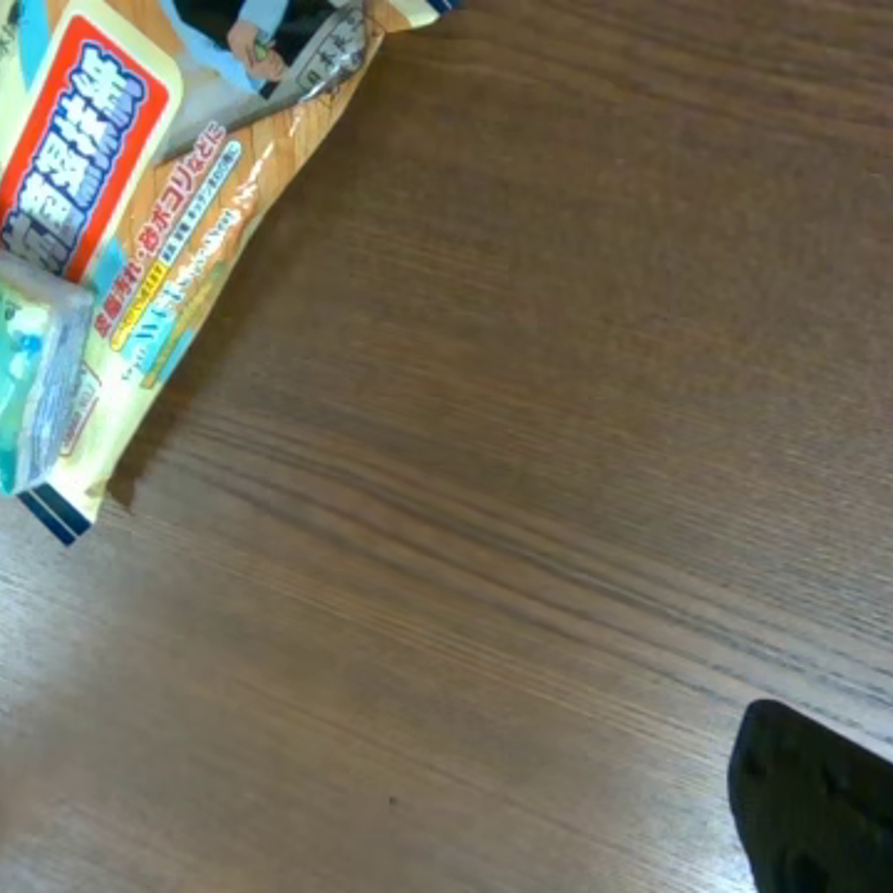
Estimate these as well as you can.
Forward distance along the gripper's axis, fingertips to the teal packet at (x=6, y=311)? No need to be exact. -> 17 cm
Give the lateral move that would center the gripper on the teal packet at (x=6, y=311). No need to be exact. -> left: 11 cm
